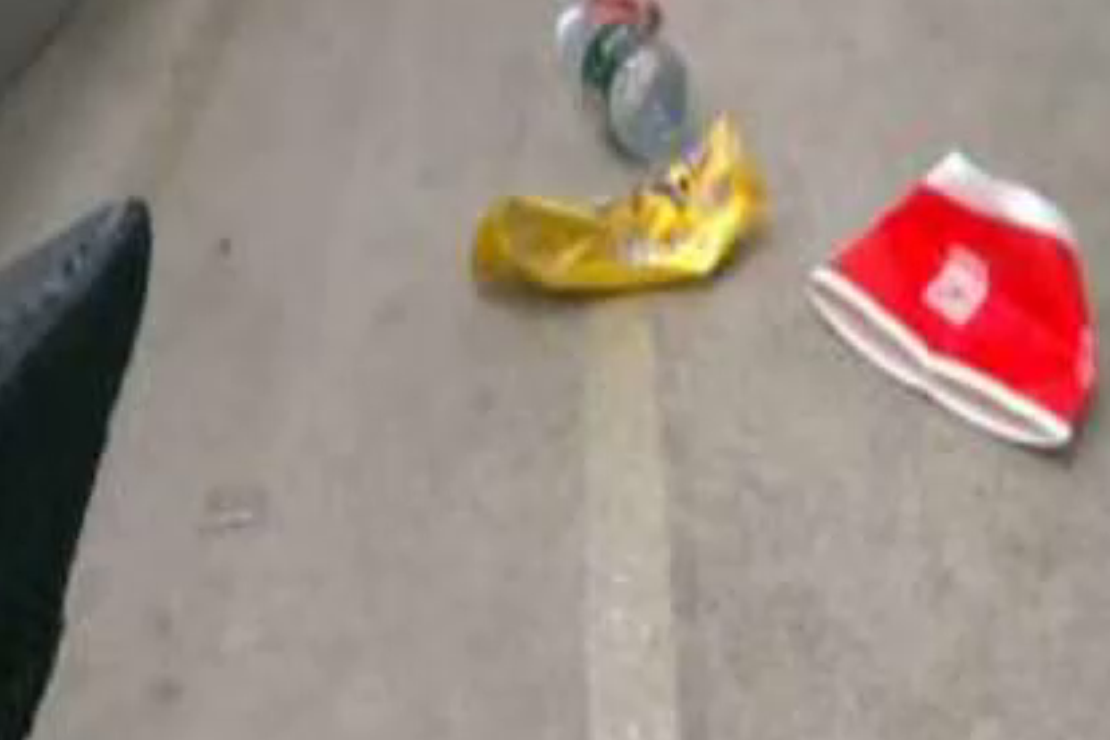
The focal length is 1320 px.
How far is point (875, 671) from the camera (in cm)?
55.8
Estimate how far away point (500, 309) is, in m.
0.773
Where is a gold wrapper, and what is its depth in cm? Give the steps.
Position in the image: (671, 234)
Edge pixels: (494, 281), (763, 179)
Size in pixels = sqrt((763 - 494)^2 + (281 - 179)^2) = 288 px
True size ≈ 16.8 cm
Distance = focal length * true size / size in pixels = 1320 * 16.8 / 288 = 77.0 cm
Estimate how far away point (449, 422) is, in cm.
70.1
